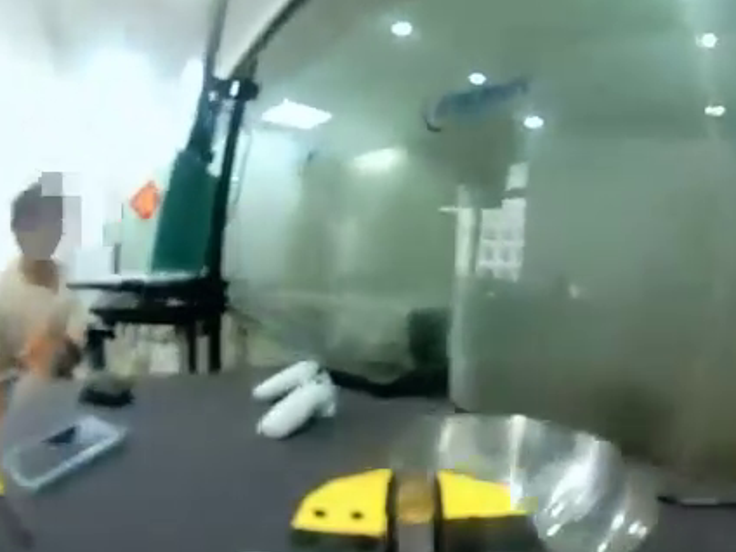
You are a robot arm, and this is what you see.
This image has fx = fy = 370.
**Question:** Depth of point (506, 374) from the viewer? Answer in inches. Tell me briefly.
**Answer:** Point (506, 374) lies at roughly 21.0 inches from the camera.

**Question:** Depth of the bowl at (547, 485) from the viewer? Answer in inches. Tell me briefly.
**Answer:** The bowl at (547, 485) lies at roughly 8.3 inches from the camera.

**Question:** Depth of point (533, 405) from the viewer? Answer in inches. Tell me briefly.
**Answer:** Point (533, 405) lies at roughly 19.1 inches from the camera.

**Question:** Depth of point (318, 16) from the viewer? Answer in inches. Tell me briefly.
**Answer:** Point (318, 16) lies at roughly 47.2 inches from the camera.

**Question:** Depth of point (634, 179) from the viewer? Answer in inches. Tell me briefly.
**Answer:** Point (634, 179) lies at roughly 14.3 inches from the camera.

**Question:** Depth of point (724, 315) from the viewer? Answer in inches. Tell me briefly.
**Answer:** Point (724, 315) lies at roughly 10.3 inches from the camera.

